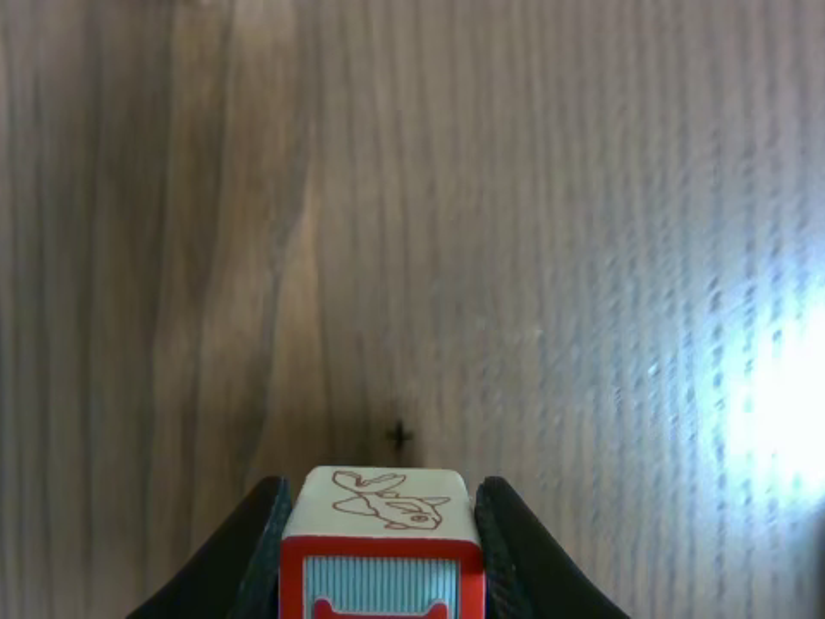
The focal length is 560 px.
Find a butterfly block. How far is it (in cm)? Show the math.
Location: (382, 559)
Edges: (282, 542), (478, 542)
Size in the image = 478 - 282 = 196 px
Actual size ≈ 2.7 cm
Depth = focal length · actual size / size in the image = 560 · 2.7 / 196 = 7.7 cm
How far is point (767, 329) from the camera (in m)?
0.11
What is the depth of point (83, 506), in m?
0.14
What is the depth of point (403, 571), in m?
0.08
